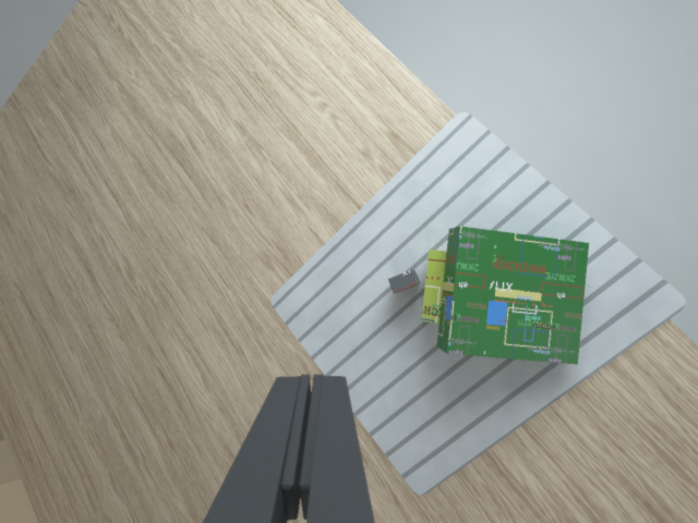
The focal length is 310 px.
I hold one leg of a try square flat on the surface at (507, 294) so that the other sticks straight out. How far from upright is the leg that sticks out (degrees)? 23
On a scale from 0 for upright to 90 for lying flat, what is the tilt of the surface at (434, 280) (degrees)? 90
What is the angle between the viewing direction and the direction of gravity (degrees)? 17
